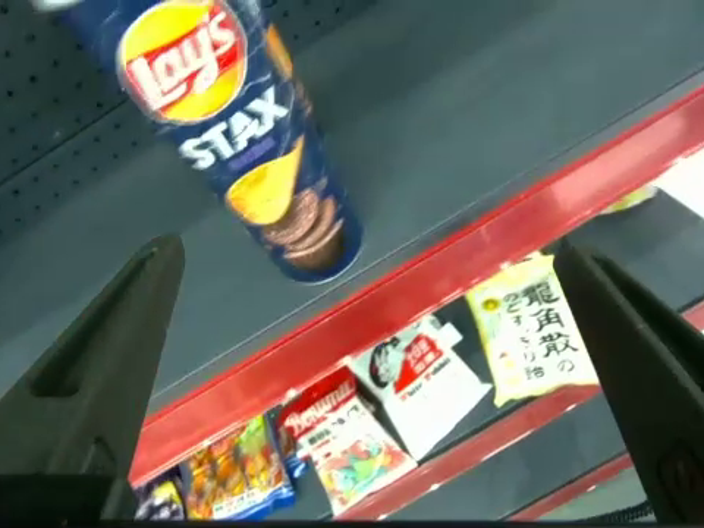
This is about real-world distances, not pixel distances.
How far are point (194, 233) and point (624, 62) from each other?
0.33 meters

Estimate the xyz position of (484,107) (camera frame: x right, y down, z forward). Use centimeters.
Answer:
(9.4, -11.0, 34.9)

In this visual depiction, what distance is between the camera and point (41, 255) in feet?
1.52

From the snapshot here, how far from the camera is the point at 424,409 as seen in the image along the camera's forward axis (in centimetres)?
64.2

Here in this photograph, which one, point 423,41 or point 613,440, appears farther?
point 613,440

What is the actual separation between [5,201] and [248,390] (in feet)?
1.19

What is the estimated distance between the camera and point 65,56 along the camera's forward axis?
41.9 cm

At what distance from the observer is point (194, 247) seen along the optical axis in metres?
0.38

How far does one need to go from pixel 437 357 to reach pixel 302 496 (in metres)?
0.27

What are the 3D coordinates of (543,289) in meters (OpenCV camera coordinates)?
(0.263, 0.036, 0.676)

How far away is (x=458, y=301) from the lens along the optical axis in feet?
2.38

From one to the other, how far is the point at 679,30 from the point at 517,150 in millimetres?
133

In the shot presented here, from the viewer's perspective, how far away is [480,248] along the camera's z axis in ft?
1.01

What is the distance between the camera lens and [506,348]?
0.65 m

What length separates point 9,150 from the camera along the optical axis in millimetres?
451

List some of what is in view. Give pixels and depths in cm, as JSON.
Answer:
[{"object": "blue can", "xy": [242, 132], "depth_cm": 21.7}]

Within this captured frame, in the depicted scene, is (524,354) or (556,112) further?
(524,354)
